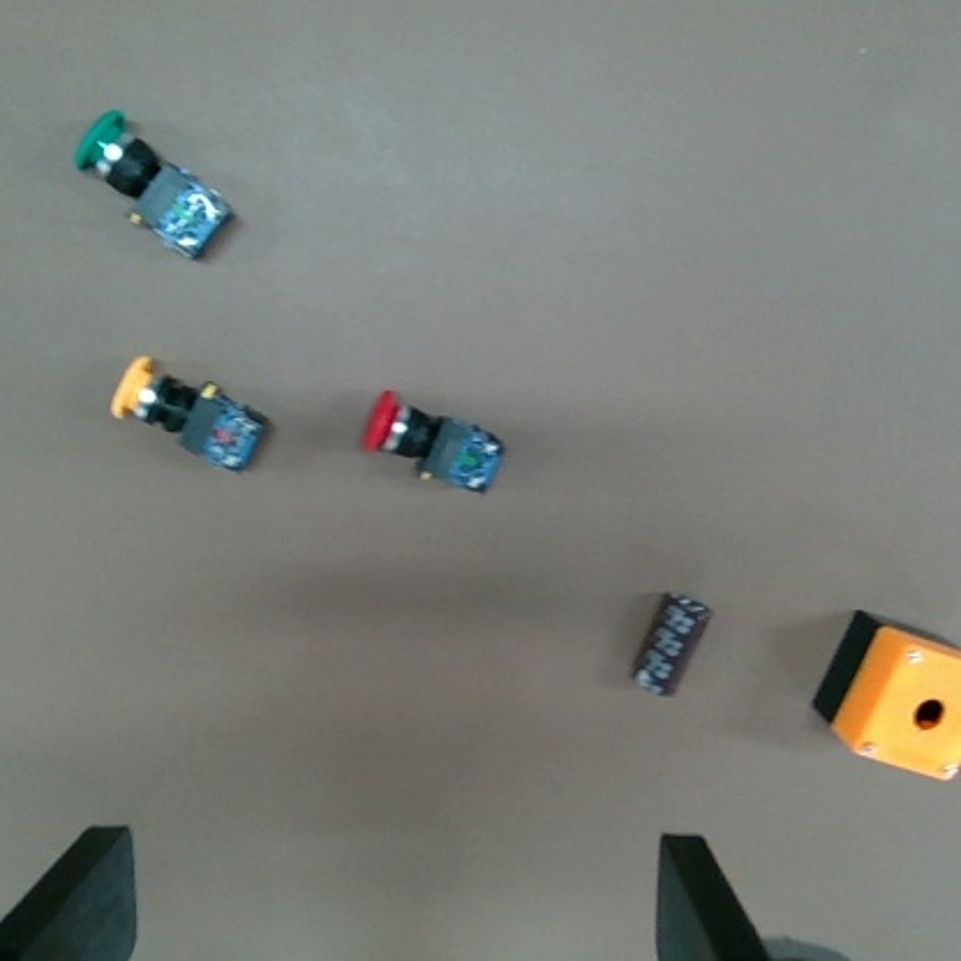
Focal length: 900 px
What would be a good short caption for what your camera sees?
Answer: Push buttons and electrical parts on grey
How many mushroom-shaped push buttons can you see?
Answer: I can see three of them.
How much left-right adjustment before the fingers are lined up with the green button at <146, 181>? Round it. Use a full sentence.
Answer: To line the gripper up with the green button at <146, 181>, it needs to move 0.15 metres to the left.
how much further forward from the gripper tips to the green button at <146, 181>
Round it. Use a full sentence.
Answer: The gripper's remaining advance to be level with the green button at <146, 181> is 0.34 metres.
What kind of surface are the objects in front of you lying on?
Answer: They are lying on a plain, smooth grey surface.
